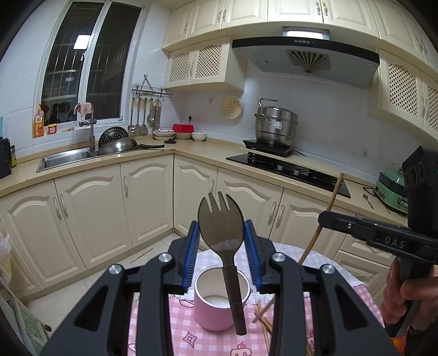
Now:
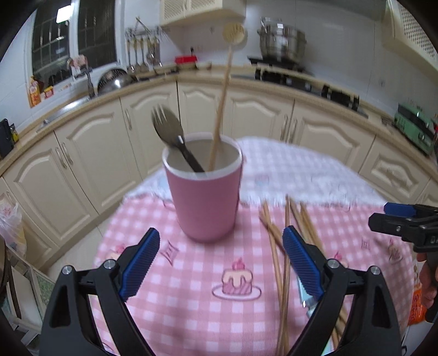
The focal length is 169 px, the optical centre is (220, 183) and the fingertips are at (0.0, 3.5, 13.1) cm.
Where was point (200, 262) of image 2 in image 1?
[214, 345]
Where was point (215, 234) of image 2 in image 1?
[224, 327]
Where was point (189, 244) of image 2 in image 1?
[204, 333]
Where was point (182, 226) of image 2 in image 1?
[198, 321]
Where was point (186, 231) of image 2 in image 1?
[202, 325]
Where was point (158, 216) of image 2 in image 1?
[176, 312]
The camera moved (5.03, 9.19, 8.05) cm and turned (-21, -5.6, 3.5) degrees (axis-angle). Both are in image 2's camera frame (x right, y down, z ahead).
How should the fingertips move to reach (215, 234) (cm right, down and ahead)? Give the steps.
In image 1: (224, 327)
Lens distortion: too large to triangulate
Depth ≈ 20.0 cm
Right of the camera ≈ -0.7 cm
Down from the camera ≈ 6.2 cm
Offset = (right, down, depth) − fingertips = (-0.7, 6.2, 20.0) − (0.0, 3.5, 13.1) = (-0.7, 2.7, 6.9) cm
Between the fingers? no
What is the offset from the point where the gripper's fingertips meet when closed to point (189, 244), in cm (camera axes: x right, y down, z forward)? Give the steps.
In image 1: (204, 333)
Lens distortion: significant, but it mostly cancels in the depth
Without the rotation = (204, 333) rotated by (21, 5.6, -3.5) degrees = (228, 246)
Disparity in x = 228 − 189 = 39 px
Pixels from centre = 228 − 220 = 8 px
Depth = (focal length × move right − pixels from centre × move ahead) ÷ disparity = (169 × 5.03 − 8 × 8.05) ÷ 39 = (850.07 − 64.4) ÷ 39 = 785.67 ÷ 39 = 20.1 cm
Right of the camera ≈ -4.0 cm
Down from the camera ≈ 7.8 cm
Offset = (right, down, depth) − fingertips = (-4.0, 7.8, 20.1) − (0.0, 3.5, 13.1) = (-4.0, 4.3, 7.0) cm
Between the fingers? no
